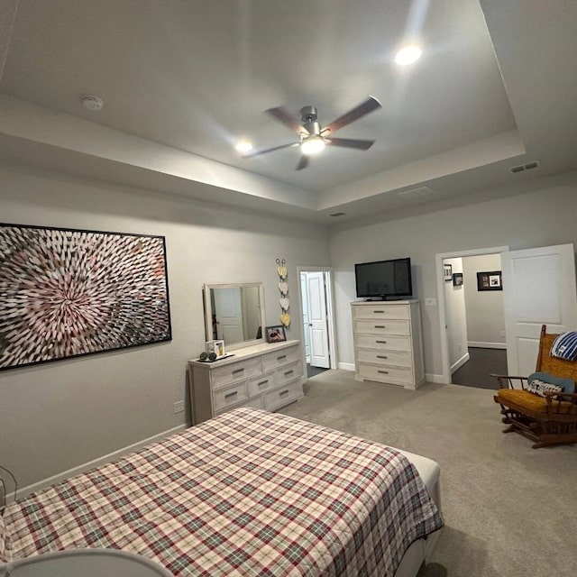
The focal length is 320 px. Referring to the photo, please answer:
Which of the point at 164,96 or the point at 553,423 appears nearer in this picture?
the point at 164,96

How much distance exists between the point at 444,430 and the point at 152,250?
356 cm

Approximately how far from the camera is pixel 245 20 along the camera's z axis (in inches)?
67.0

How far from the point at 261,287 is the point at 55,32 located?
10.9ft

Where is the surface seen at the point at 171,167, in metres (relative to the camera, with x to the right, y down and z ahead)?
(-1.12, -1.16, 3.10)

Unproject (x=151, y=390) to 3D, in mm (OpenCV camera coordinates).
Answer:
(-1418, 1063, 3352)

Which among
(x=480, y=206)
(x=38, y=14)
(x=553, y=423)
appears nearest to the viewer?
(x=38, y=14)

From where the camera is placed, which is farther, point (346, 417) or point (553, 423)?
point (346, 417)

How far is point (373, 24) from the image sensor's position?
1.77 m

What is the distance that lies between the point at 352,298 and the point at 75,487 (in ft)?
15.8

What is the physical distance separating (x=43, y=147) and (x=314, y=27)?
6.84 ft

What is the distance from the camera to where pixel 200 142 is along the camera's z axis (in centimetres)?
305

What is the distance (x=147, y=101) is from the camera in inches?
92.7

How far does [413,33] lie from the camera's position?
186cm

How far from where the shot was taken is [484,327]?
7027 mm

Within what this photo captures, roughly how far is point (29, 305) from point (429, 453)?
3.62 m

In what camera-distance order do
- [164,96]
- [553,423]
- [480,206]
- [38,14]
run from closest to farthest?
[38,14], [164,96], [553,423], [480,206]

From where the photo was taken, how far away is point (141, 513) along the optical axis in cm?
135

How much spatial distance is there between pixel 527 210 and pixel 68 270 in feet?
17.0

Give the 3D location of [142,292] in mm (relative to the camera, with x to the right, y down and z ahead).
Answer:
(-1480, 41, 3281)

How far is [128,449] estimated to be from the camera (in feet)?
10.3

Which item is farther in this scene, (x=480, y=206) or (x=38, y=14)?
(x=480, y=206)

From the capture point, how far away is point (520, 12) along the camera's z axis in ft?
4.88
